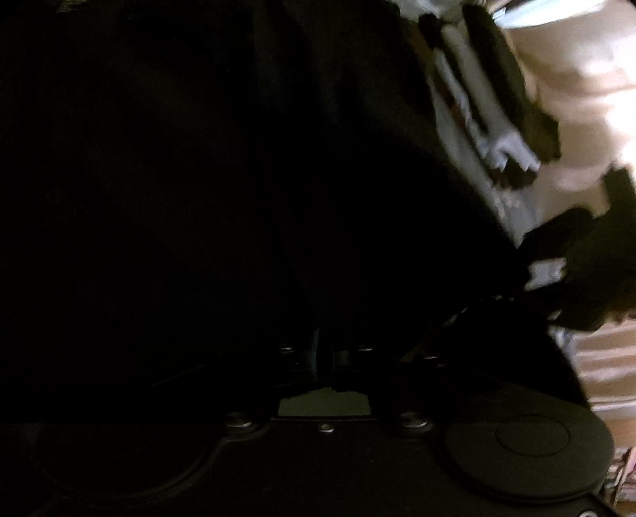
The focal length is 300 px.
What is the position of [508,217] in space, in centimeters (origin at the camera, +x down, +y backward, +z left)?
(-8.1, -46.4, -33.7)

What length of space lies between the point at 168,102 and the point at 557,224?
34.9 centimetres

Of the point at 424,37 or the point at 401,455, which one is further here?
the point at 424,37

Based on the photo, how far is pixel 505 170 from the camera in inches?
17.56

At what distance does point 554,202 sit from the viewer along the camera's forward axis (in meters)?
0.981

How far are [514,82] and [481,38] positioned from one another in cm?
11.6

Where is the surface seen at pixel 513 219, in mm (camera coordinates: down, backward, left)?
(-81, -480, -363)

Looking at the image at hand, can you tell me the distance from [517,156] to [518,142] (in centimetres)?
4.3

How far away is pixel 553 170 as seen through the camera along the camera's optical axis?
0.974 m

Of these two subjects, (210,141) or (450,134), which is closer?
(210,141)

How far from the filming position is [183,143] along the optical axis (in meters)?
0.180

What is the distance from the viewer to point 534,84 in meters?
0.890

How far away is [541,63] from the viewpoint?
33.66 inches

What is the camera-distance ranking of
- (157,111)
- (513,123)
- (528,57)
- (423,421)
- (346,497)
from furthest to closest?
(528,57), (513,123), (157,111), (423,421), (346,497)

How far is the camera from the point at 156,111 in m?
0.169

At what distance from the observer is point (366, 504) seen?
0.129ft

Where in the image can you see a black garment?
(198, 179)

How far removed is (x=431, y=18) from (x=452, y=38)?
85 mm
